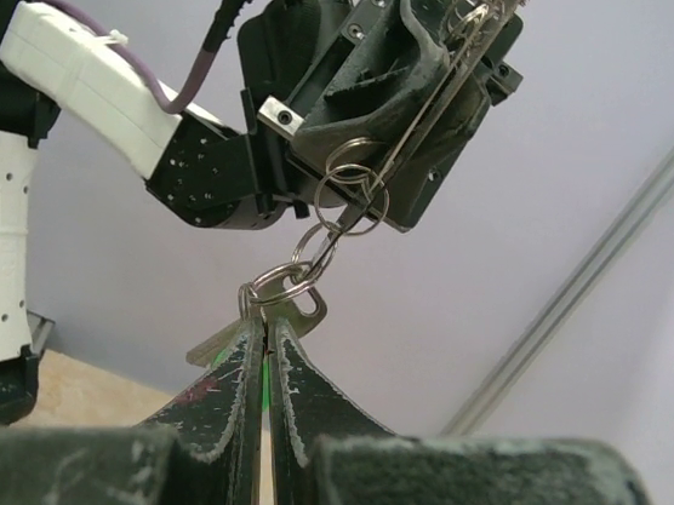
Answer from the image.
### Could you tell me how far apart the spot at pixel (584,29) and the spot at pixel (544,240) really are? Reply in plain English.
0.317 m

### Any idea how far the spot at pixel (653,162) is from the spot at pixel (12,391)? Reply in plain English.
Approximately 0.946 m.

### I want to know how far the spot at pixel (584,29) is from the camera. Reply in plain English.
Close to 0.777 m.

### Report the depth value at the spot at pixel (597,327). Reply in plain English.
About 0.883 m from the camera.

### Find the distance between the spot at pixel (653,162) and the camera. Reply in plain English.
The spot at pixel (653,162) sits about 0.886 m away.

### does the spot at pixel (12,391) sit further than 0.7 m away from the lens
nope

### Which is the far one, the spot at pixel (544,240) or the spot at pixel (118,304)? Reply in plain English.
The spot at pixel (544,240), by depth.

### Need depth of the spot at pixel (183,262) from the camera. Reply in plain English.
Its depth is about 0.762 m.

